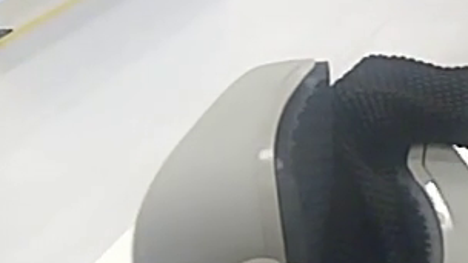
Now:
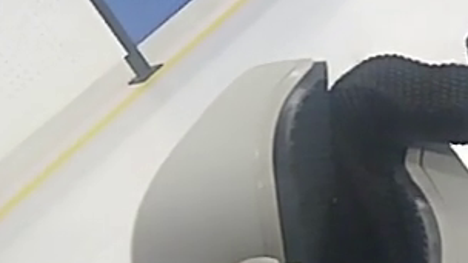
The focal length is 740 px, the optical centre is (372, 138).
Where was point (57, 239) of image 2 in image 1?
out of view
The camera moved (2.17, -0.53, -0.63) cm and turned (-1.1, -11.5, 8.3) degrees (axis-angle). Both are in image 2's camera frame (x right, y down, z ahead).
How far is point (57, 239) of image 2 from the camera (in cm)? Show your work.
Same point in image 1: out of view, so can't triangulate
Estimated depth ≈ 249.0 cm
